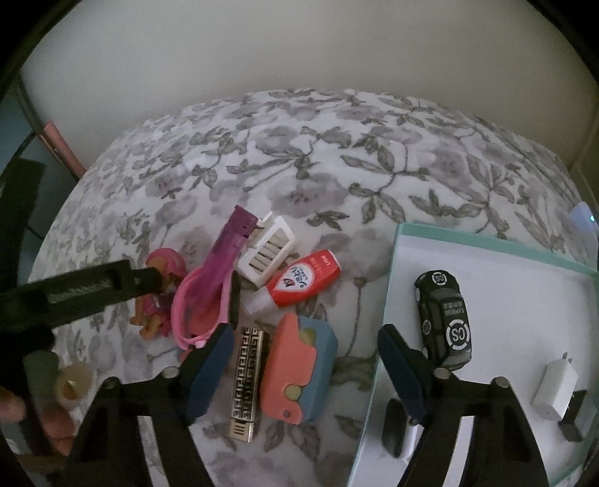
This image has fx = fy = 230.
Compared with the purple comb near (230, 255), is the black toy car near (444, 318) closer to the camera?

Yes

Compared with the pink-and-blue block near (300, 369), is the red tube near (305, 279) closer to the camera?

No

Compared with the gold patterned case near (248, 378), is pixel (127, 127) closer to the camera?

No

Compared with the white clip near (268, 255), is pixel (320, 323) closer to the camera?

Yes

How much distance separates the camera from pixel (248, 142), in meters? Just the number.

0.278

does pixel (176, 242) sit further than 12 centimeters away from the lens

Yes

